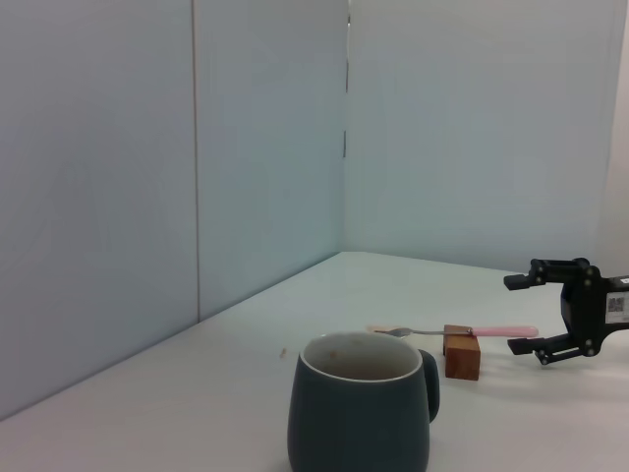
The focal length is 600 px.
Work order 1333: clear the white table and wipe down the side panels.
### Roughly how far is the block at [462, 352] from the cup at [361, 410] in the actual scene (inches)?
9.0 in

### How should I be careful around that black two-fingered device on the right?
Keep fingers clear of its jaws.

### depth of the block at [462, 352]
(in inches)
21.5 in

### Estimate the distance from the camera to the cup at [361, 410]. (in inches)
13.6 in

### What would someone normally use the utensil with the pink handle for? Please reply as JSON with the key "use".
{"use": "eating food"}

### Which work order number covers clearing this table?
It is work order 1333.

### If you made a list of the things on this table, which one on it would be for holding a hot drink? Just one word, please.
Mug

